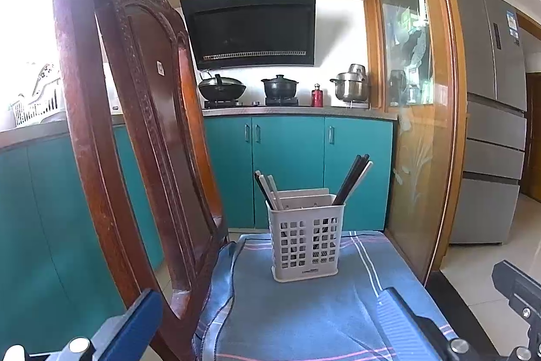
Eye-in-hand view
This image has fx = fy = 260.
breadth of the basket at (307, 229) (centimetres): 14
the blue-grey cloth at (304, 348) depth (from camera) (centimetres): 35
